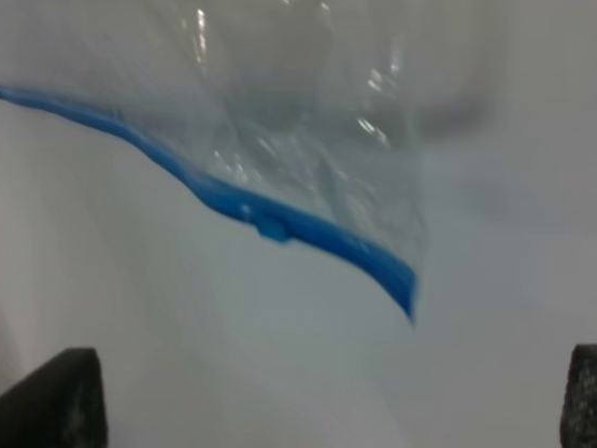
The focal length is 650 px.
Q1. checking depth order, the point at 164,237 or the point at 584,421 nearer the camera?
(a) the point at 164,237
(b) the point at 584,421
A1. b

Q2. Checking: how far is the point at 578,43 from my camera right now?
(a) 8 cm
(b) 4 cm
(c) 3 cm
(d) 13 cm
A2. d

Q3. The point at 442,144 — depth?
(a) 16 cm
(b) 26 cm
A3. a

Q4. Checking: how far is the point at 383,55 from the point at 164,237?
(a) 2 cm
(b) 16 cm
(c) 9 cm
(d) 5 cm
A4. b

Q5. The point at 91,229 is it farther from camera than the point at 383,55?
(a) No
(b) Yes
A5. b

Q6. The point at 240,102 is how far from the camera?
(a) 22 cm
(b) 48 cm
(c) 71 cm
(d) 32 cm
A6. a

